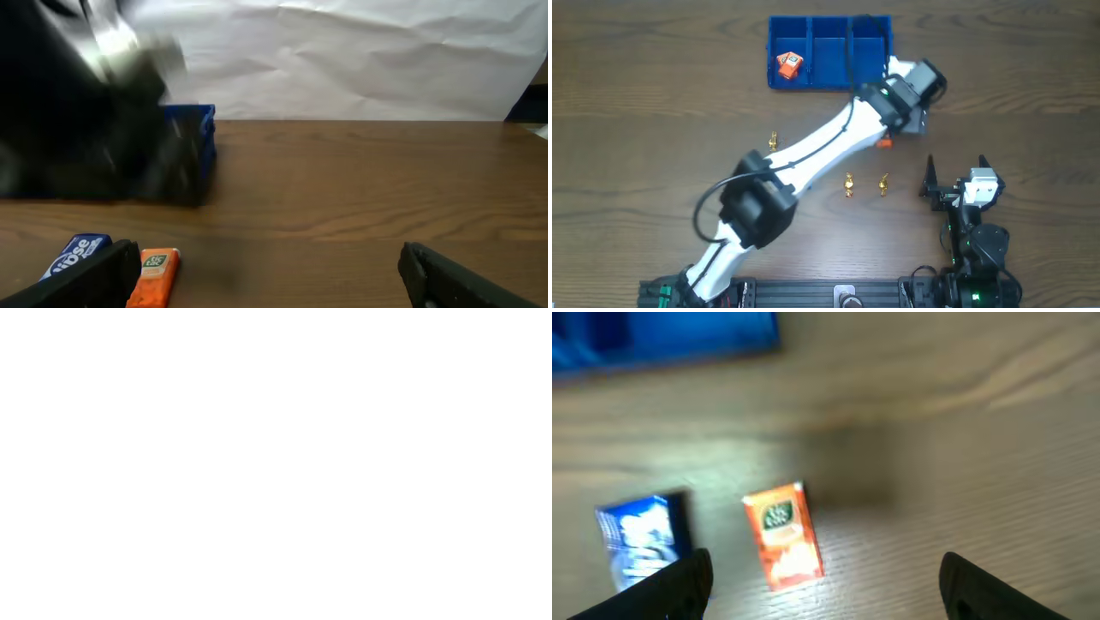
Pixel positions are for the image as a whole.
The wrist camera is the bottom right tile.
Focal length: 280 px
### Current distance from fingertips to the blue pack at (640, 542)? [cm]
approximately 13.5cm

